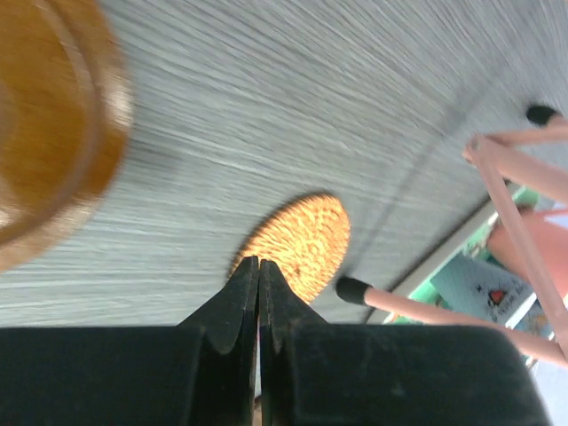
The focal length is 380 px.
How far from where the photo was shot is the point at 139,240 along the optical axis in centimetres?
16.5

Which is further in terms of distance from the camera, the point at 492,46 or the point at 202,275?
the point at 492,46

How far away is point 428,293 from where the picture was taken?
0.473 metres

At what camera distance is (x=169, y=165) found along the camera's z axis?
0.155 m

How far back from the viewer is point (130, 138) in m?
0.139

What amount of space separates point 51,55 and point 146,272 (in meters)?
0.104

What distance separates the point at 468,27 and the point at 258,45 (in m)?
0.156

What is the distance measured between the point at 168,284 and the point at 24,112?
10.9 cm

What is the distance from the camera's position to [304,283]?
10.46 inches

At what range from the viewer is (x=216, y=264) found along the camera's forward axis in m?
0.206

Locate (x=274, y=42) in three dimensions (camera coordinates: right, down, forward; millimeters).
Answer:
(-4, -70, 157)

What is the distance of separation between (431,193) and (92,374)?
0.337 meters

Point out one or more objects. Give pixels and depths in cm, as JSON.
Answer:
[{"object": "woven coaster", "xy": [309, 235], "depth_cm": 23.7}]

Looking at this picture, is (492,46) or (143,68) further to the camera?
(492,46)

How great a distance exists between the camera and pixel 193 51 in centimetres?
13.7

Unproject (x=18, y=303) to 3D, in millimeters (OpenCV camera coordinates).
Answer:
(-105, 36, 144)

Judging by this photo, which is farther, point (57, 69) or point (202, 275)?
point (202, 275)

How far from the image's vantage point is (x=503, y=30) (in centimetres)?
26.8
